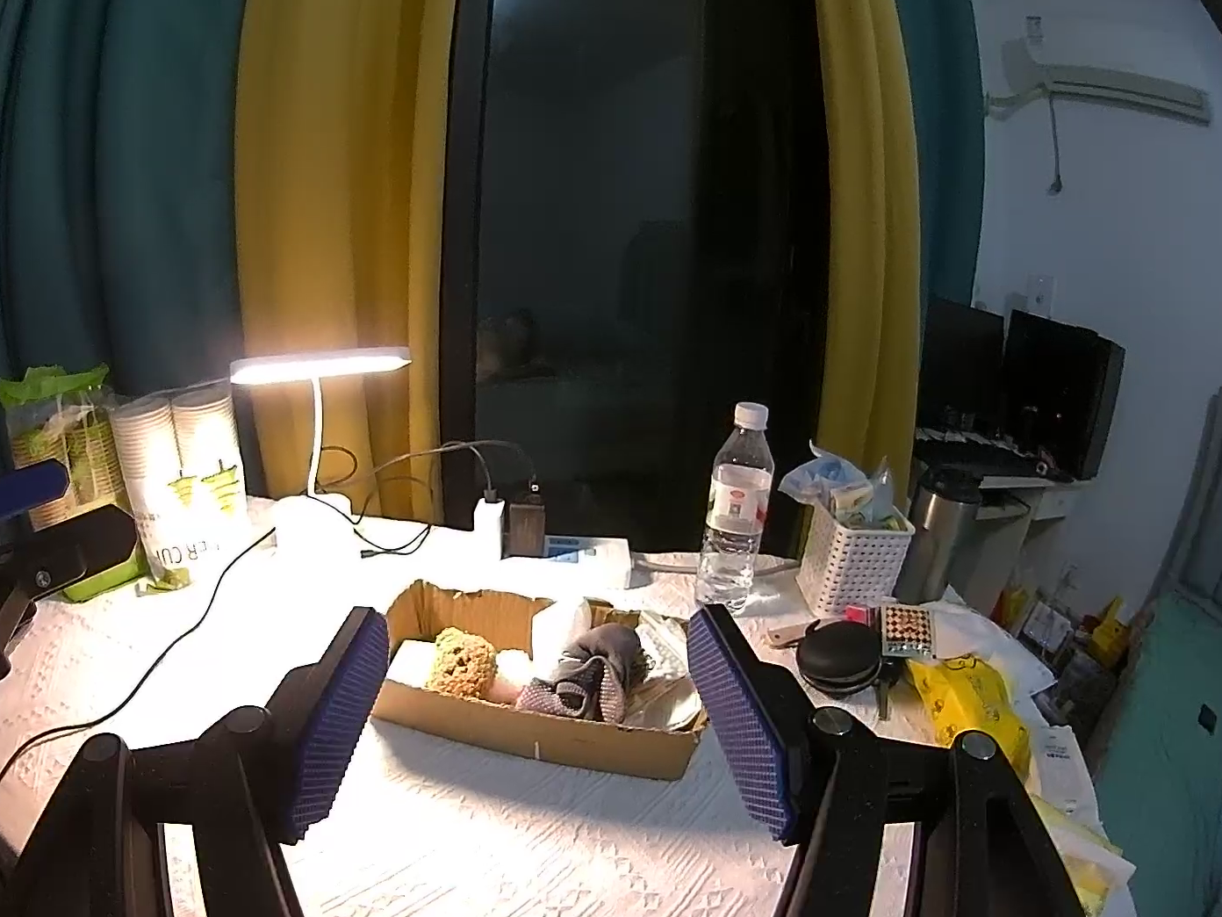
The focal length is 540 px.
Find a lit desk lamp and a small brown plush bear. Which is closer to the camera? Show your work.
Lit desk lamp: at (318, 372), depth ≈ 43.0 cm
Small brown plush bear: at (463, 660), depth ≈ 39.1 cm
Compare the depths: 39.1 < 43.0
Closer to the camera: small brown plush bear
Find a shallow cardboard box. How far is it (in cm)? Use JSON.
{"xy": [546, 735], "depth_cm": 34.6}
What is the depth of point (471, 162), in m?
0.804
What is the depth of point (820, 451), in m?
0.578
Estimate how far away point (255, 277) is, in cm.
61.8
